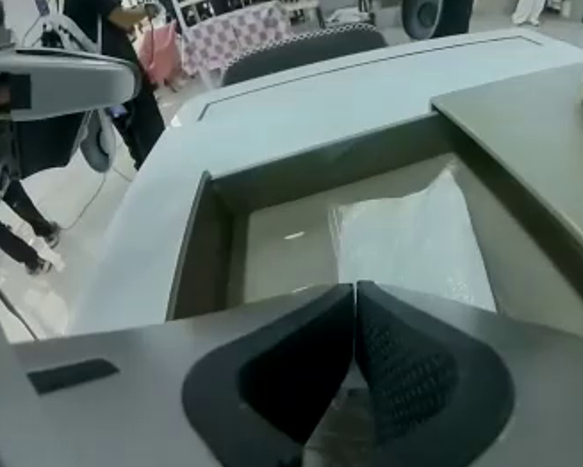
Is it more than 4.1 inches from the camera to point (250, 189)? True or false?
True
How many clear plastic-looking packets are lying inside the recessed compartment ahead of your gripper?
There is one packet in the compartment.
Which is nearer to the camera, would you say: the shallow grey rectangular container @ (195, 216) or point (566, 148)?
Point (566, 148)
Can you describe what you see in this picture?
Your dark gripper fingers are in front of a white surface with an open, recessed compartment holding a pale plastic-looking packet, with a chair back and people's legs in the background.
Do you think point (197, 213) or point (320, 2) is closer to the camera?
Point (197, 213)
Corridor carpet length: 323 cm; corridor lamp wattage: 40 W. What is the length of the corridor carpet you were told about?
323 cm
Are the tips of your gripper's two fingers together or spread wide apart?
The fingertips are together, or very nearly so.
